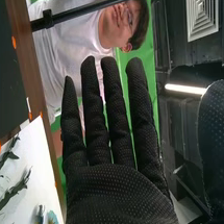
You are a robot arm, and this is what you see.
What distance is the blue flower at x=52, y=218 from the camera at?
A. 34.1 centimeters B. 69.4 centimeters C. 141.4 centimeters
A.
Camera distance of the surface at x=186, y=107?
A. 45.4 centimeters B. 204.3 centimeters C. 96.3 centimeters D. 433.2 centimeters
B.
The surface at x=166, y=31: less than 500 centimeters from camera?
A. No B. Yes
B.
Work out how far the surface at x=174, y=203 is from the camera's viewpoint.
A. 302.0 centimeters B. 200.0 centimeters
A.
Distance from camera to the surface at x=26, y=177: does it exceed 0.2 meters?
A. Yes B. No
A.
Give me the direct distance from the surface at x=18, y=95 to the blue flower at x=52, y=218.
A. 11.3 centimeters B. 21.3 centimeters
B.
